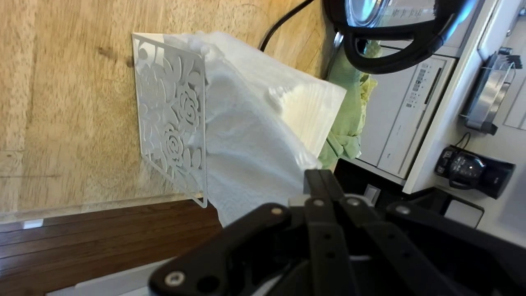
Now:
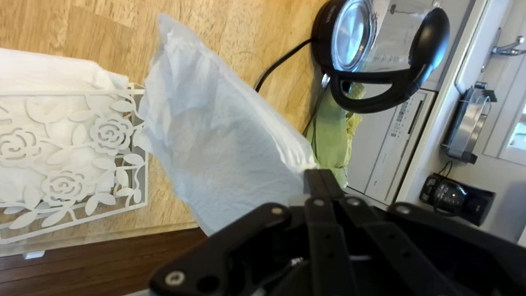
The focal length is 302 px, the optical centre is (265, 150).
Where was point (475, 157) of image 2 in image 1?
[495, 127]
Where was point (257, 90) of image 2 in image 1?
[262, 49]
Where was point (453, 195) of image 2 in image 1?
[471, 167]
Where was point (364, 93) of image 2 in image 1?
[380, 53]
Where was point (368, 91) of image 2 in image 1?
[386, 50]
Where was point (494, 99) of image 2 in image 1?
[520, 66]
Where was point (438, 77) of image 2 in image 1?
[460, 41]
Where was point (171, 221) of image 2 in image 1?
[173, 191]
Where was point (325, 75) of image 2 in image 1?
[338, 33]
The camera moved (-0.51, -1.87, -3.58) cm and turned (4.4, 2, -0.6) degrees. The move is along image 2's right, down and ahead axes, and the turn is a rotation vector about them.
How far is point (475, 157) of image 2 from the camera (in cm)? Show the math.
In image 1: (495, 127)
Lens distortion: small
Corrected for the turn = (495, 127) rotated by (-4.4, -2, 0.6) degrees = (478, 153)
Parallax in y = 153 - 157 = -4 px, too small to triangulate
Estimated depth ≈ 175.0 cm
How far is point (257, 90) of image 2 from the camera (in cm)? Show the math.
In image 1: (262, 49)
Lens distortion: small
Corrected for the turn = (262, 49) rotated by (-4.4, -2, 0.6) degrees = (253, 74)
Parallax in y = 74 - 90 = -16 px
Pixels from centre = 74 - 150 = -76 px
Depth = (focal length * move down - pixels from centre * move ahead) / parallax = (302 * (-1.87) - (-76) * (-3.58)) / (-16) = (-564.74 - 272.08) / (-16) = -836.82 / (-16) = 52.3 cm
